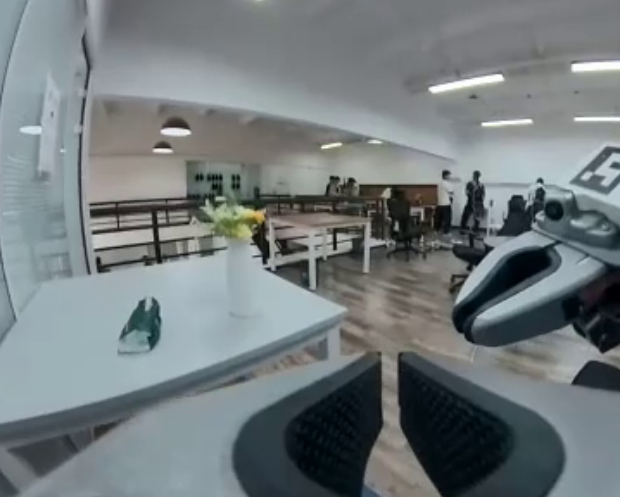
Input: Work out how far point column 410, row 287 is from the camera's viewpoint. Give it in meters.
Output: 2.91 metres
Input: Under 0.7 metres from the camera, point column 581, row 37?
Output: No
Input: Measure how far point column 408, row 52 and point column 227, row 207 are from each other. Give it in meters.
Output: 4.32 metres
Input: Can you tell me whether point column 227, row 207 or point column 408, row 52 is closer to the camera?
Output: Point column 227, row 207
Input: How far off is point column 201, row 176 from whoever took this picture, in meters?
Output: 4.92 metres
Input: Point column 227, row 138 is how far from the camera, in meters?
Output: 4.88 metres
Input: Please give distance of point column 410, row 287 from point column 437, row 80. Give it in meters.
Output: 3.86 metres
Input: If I'm looking through this camera, how far away is point column 437, row 80, in meters?
Output: 3.78 metres
